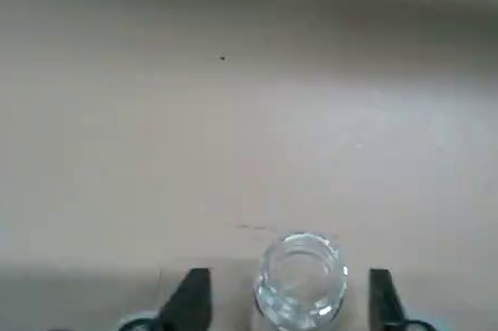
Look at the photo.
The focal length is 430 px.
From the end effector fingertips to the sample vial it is 1 cm.
